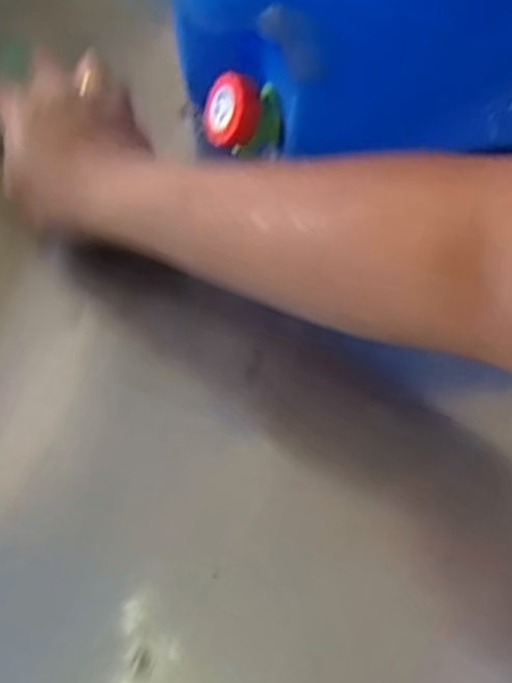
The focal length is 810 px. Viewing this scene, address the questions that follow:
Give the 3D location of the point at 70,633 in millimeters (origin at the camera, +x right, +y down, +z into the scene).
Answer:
(-104, 164, 450)

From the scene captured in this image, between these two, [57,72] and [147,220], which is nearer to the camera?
[147,220]

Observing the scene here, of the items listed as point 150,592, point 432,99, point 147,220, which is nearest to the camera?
point 147,220

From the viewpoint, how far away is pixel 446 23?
1.585 ft

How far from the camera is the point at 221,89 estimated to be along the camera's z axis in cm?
48.8

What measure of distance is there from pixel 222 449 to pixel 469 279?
0.232 m

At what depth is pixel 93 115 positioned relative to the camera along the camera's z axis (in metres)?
0.464

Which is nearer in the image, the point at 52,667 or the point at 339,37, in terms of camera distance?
the point at 52,667

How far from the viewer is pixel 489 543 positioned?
53.5cm

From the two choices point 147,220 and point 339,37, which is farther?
point 339,37

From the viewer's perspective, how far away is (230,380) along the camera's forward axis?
511mm

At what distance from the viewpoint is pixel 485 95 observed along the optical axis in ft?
1.681

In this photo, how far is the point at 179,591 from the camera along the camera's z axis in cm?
47.7

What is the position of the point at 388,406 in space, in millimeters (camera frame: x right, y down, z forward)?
(88, 43, 539)

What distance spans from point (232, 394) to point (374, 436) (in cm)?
10.2

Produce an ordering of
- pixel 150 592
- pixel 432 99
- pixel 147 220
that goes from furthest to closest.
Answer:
pixel 432 99
pixel 150 592
pixel 147 220

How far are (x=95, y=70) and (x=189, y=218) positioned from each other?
0.508 ft

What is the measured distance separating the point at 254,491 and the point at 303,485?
0.034 metres

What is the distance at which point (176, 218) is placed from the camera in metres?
0.401

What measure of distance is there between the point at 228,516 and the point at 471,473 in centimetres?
16.8

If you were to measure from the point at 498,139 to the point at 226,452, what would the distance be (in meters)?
0.267

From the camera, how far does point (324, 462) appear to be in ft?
1.738

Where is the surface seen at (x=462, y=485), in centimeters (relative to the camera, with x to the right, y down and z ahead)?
(13.9, 9.7, 54.1)
